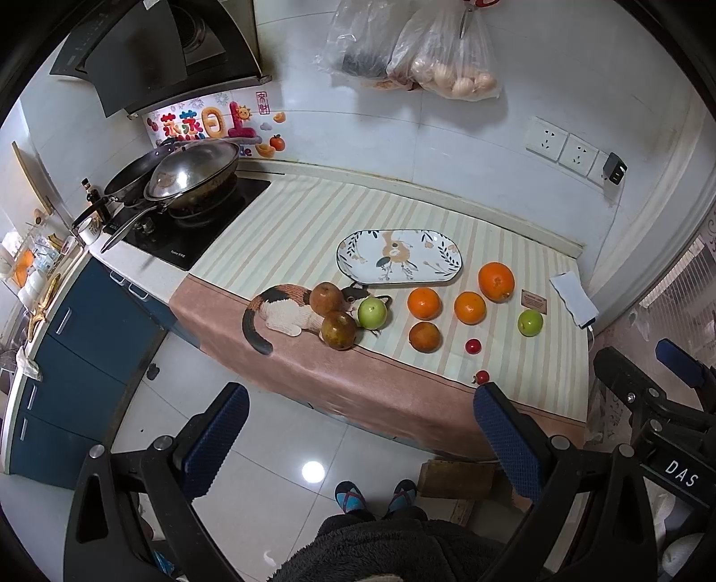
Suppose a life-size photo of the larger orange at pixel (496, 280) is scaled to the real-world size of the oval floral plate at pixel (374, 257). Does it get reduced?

No.

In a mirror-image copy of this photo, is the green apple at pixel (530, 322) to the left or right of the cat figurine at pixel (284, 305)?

Left.

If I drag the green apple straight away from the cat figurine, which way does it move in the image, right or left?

Right.

